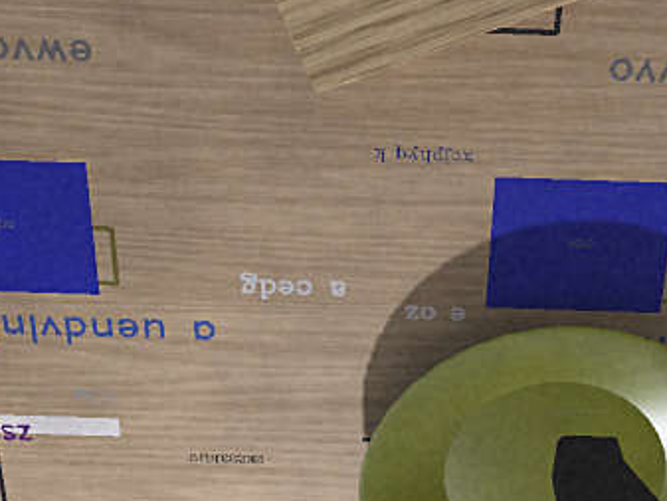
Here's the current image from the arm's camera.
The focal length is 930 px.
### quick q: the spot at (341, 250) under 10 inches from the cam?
No

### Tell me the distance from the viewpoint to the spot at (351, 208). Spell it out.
Sixteen inches

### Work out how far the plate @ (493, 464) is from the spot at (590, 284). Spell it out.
Four inches

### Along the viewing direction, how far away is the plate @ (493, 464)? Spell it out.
Nineteen inches

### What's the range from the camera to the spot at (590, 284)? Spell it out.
Seventeen inches

